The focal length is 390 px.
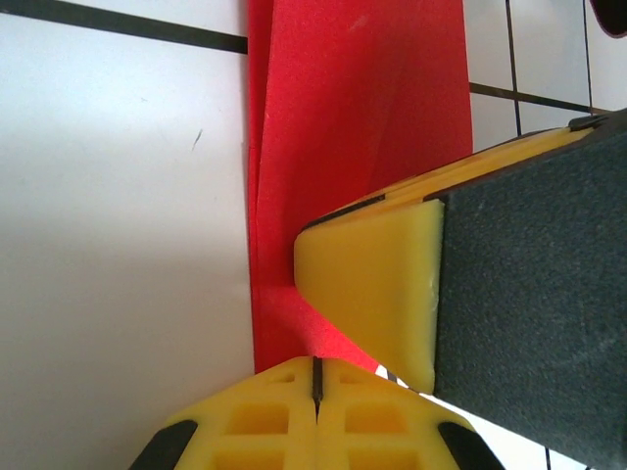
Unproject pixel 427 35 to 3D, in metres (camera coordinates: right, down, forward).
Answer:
(0.039, -0.068, 0.129)

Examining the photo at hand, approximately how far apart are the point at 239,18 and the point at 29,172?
0.055 meters

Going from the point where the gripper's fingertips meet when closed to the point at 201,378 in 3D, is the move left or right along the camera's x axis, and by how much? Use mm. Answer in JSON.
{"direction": "left", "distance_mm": 25}

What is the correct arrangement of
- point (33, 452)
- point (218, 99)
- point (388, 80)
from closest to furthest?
point (33, 452) → point (218, 99) → point (388, 80)

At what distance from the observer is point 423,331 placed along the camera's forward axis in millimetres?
67

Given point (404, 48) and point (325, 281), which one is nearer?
point (325, 281)

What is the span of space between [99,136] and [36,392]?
0.045m

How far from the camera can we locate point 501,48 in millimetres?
164

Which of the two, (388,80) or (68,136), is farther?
(388,80)

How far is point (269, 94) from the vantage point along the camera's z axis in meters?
0.092

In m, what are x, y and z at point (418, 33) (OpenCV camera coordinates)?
(0.035, -0.067, 0.126)

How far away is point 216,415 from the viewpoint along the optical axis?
67 millimetres

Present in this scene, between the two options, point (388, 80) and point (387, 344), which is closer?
point (387, 344)

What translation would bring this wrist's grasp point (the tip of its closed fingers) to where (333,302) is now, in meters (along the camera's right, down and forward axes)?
(0.003, -0.021, -0.012)

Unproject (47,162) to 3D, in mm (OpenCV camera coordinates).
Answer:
(-45, -13, 65)

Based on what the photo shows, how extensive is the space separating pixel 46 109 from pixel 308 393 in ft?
0.225

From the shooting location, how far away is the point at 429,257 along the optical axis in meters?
0.064

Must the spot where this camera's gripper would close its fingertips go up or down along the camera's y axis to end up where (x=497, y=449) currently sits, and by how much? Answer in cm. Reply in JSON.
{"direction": "down", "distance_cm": 5.1}

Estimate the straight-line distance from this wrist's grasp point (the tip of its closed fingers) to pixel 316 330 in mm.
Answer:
12

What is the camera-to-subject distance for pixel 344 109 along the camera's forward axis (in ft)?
0.349

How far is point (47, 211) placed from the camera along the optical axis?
6.5 cm

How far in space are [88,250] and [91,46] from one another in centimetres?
3.7

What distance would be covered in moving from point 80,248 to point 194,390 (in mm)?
36

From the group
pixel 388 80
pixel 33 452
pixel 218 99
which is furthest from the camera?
pixel 388 80

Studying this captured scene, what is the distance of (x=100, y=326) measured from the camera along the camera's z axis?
0.070 meters

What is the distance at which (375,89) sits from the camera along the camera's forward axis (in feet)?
0.374

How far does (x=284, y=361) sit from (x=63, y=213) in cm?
5.6
